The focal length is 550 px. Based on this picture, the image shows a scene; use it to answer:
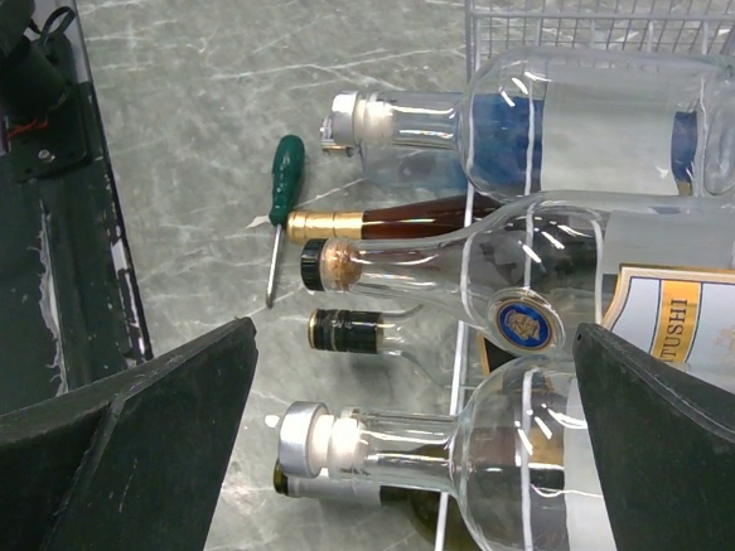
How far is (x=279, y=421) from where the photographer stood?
415 mm

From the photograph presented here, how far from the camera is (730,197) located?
0.845ft

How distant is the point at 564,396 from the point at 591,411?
0.324 ft

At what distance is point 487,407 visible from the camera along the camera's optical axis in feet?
0.751

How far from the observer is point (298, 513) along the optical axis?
384 mm

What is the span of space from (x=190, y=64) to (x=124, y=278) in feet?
0.833

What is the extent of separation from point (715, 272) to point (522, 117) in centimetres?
13.3

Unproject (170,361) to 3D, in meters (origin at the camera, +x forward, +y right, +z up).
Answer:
(0.115, -0.039, -0.017)

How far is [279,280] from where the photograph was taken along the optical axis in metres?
0.469

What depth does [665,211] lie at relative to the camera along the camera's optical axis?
0.243 m

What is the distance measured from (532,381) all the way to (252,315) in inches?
11.10

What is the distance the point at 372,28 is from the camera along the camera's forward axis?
589 mm

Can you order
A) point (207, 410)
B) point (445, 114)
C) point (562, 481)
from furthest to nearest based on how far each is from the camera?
point (445, 114) > point (562, 481) > point (207, 410)

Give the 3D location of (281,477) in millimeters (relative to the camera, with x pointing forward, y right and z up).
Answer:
(345, -51, -124)

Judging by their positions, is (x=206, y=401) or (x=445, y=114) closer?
(x=206, y=401)

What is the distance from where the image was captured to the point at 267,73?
1.907 feet

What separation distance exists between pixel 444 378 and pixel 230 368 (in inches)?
11.17

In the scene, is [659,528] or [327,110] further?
[327,110]

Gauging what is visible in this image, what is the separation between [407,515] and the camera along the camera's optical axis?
346 mm

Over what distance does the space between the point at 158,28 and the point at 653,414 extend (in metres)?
0.692

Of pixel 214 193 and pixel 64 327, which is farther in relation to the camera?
pixel 214 193

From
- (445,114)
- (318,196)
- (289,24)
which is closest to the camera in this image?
(445,114)

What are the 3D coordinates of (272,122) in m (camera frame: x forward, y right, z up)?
(0.549, -0.091, 0.150)
